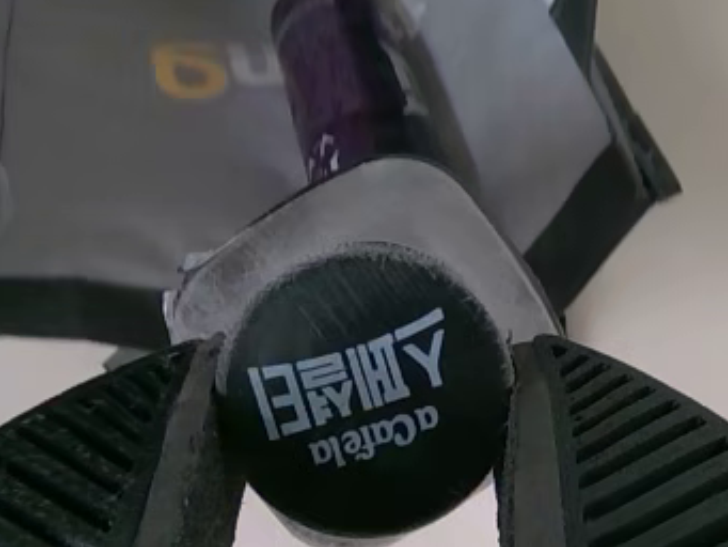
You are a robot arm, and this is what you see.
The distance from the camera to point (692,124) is 390 millimetres.
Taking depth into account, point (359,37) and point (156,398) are 281 millimetres apart.
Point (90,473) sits 92 millimetres from the camera.
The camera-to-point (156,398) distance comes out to 107 millimetres.
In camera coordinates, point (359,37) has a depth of 362 millimetres.
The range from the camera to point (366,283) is 107 millimetres.
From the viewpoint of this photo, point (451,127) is 365 millimetres away.
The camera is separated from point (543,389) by 104 millimetres.
